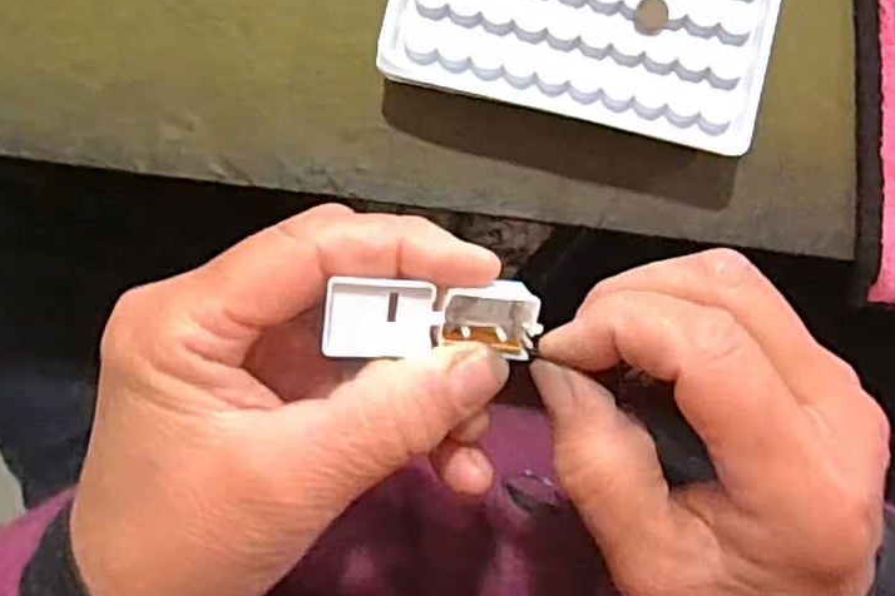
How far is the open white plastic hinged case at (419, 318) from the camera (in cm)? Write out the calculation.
Edge pixels: (322, 318), (540, 318)
Real size: about 5.6 cm
Size in the image = 540 - 322 = 218 px
Focal length: about 820 px
Distance = focal length * real size / size in the image = 820 * 5.6 / 218 = 21.1 cm
